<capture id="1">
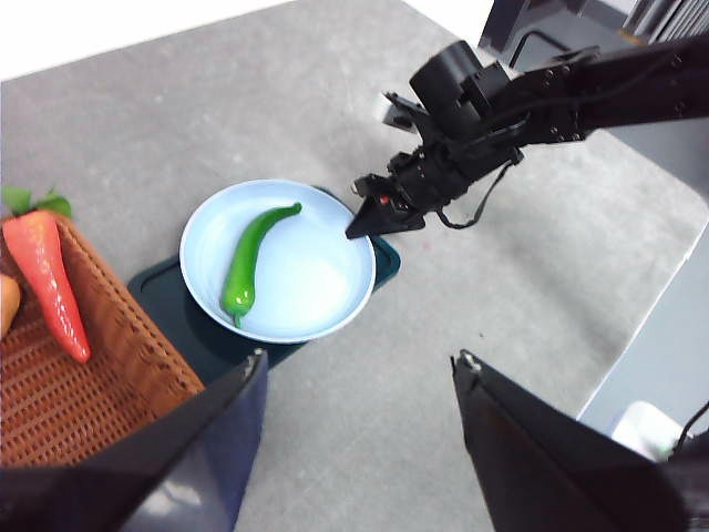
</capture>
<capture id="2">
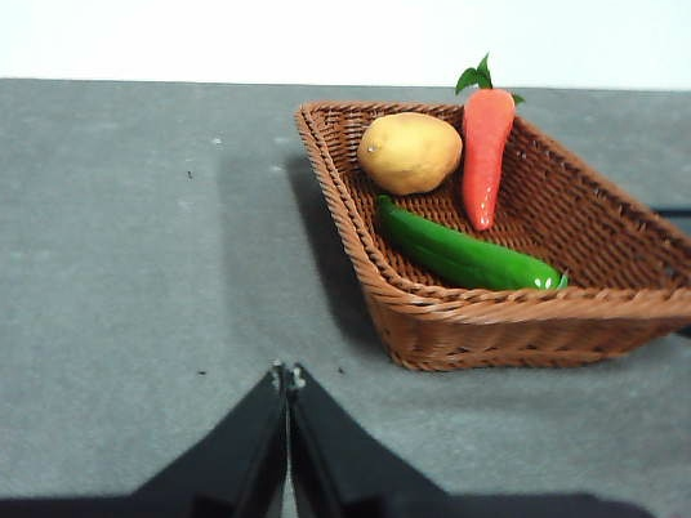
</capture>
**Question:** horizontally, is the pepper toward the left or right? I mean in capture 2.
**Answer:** right

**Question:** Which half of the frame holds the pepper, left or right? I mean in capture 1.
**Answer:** left

